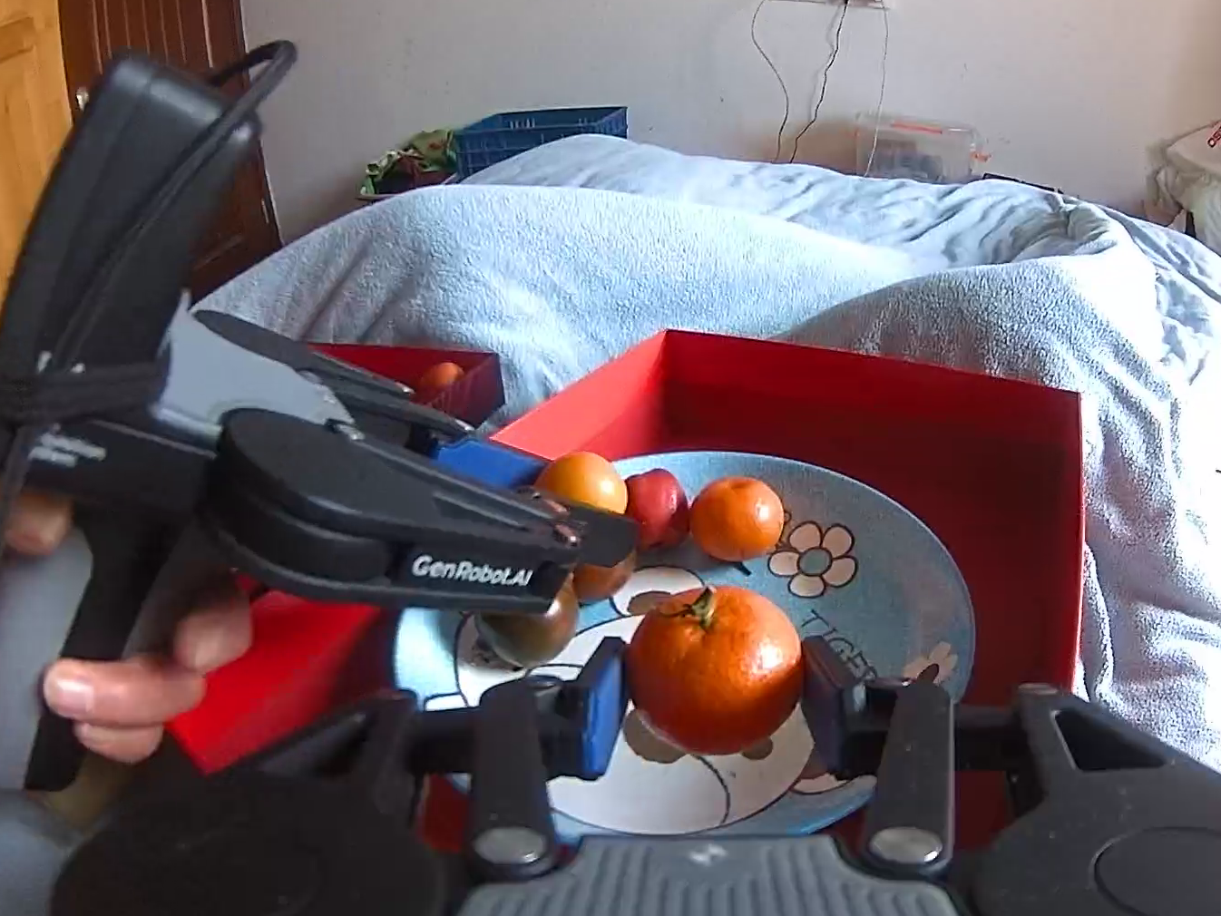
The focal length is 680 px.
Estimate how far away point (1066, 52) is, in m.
1.456
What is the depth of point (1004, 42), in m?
1.486
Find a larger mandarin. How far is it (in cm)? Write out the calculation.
Position in the image: (716, 667)
Opposite edges: (711, 586), (718, 754)
Size in the image = sqrt((718 - 711)^2 + (754 - 586)^2) = 168 px
Real size ≈ 3.3 cm
Distance = focal length * real size / size in the image = 680 * 3.3 / 168 = 13.4 cm
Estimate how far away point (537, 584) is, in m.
0.154
